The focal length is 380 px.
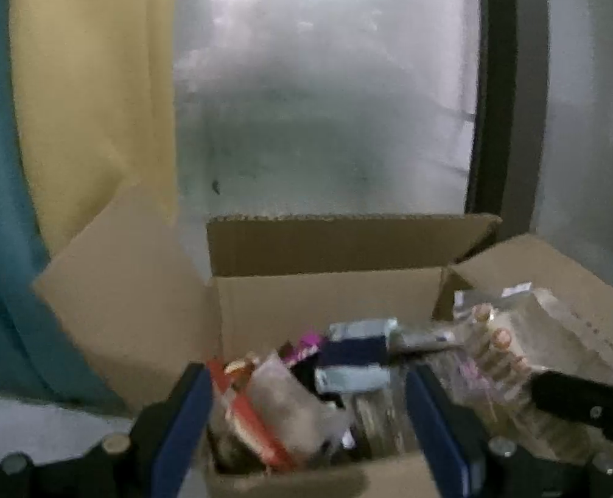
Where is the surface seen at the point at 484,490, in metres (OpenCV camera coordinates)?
(0.038, 0.051, 0.061)

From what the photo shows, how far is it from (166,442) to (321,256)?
277mm

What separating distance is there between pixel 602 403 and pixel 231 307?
0.331 m

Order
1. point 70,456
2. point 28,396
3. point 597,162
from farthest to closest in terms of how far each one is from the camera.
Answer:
point 597,162 > point 28,396 > point 70,456

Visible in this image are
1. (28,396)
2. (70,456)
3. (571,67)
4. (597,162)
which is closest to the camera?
(70,456)

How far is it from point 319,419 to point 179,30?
378mm

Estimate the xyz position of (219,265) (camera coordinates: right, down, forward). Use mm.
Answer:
(-79, 15, 333)

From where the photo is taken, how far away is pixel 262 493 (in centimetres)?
14.4

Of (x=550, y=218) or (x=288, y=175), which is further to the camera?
(x=550, y=218)

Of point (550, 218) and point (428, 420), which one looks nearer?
point (428, 420)

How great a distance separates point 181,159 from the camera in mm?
369

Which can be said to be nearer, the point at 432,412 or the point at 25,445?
the point at 432,412

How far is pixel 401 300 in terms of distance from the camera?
41.9 centimetres

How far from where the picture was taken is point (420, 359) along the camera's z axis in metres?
0.292

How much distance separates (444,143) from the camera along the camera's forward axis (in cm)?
43.2

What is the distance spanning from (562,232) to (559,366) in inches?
18.24

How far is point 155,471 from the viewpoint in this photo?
0.065m

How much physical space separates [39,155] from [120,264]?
115 millimetres

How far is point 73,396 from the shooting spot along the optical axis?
0.306 meters

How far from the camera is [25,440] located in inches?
10.12

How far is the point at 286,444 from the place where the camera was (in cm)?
22.1

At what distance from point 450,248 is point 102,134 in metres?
0.343

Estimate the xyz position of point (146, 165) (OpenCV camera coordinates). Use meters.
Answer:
(-0.133, -0.072, 0.287)
